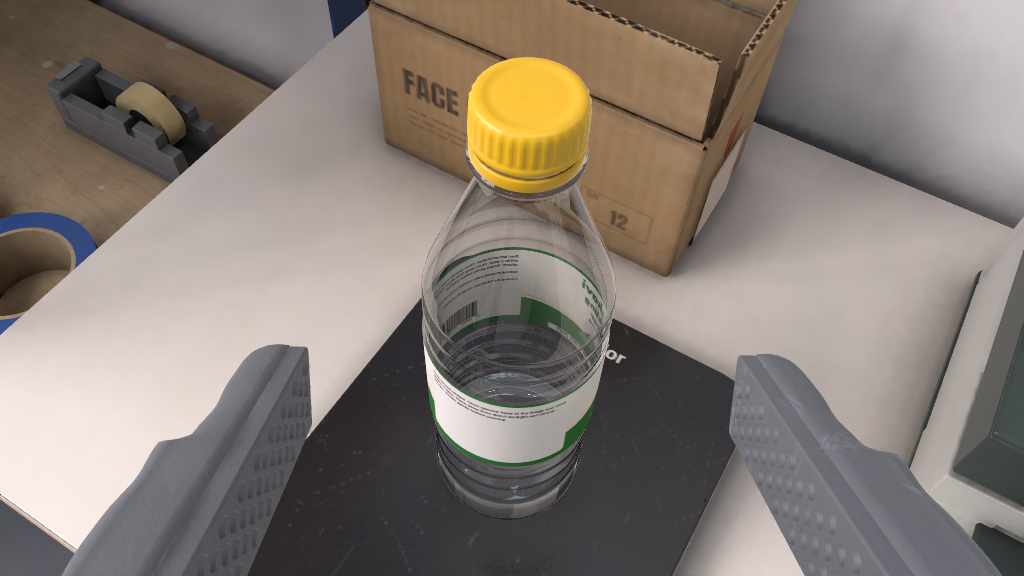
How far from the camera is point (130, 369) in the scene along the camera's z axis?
43.2cm

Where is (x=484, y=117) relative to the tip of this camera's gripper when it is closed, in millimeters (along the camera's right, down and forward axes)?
(-9, -61, 43)

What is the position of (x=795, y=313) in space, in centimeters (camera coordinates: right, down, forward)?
(15.2, 1.4, 46.3)

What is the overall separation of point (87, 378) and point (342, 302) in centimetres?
12.9

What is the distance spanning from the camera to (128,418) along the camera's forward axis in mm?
417

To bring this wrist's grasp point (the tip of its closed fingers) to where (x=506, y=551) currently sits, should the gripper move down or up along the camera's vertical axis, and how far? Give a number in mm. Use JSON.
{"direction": "down", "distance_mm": 92}

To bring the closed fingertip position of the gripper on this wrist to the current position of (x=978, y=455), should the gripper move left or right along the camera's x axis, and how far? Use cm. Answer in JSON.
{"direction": "right", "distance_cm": 17.0}

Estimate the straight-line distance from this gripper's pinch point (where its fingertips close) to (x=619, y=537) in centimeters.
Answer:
22.7

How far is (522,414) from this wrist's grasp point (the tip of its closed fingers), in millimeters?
122

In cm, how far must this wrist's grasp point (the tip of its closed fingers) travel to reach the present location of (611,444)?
24.0

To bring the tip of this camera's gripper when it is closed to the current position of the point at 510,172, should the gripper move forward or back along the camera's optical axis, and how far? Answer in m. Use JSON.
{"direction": "forward", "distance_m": 0.049}

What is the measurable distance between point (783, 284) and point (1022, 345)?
15.5 cm

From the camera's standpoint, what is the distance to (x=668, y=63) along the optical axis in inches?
14.18

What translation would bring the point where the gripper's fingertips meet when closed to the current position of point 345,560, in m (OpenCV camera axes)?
(-0.072, 0.095, 0.196)

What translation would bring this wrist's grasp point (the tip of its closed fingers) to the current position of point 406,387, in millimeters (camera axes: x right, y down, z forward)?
(-52, 28, 244)

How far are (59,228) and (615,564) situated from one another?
50.4cm

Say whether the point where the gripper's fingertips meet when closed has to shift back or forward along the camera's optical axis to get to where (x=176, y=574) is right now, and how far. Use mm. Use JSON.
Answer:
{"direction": "back", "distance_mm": 69}

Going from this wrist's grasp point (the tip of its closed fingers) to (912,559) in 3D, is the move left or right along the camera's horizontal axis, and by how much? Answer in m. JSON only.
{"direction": "right", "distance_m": 0.046}

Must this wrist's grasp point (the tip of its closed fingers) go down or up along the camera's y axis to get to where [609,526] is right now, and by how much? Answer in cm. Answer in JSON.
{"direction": "down", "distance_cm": 8.4}

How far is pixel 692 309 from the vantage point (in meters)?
0.463
